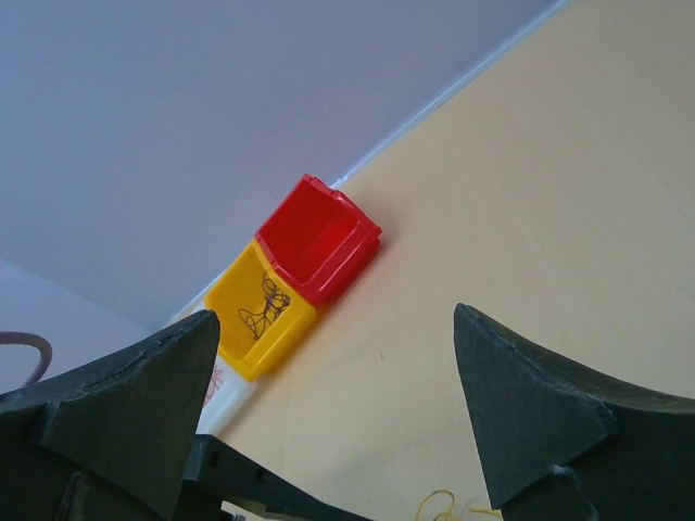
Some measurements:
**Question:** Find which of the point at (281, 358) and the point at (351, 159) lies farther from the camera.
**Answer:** The point at (351, 159).

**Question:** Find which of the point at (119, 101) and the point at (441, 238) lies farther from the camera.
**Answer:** The point at (119, 101).

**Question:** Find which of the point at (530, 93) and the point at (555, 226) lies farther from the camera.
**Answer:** The point at (530, 93).

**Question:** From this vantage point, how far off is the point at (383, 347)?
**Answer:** 42.2 cm.

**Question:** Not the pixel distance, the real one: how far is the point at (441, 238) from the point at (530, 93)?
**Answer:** 20.2 cm.

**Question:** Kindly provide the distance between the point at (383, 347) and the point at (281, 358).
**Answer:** 17.3 cm.

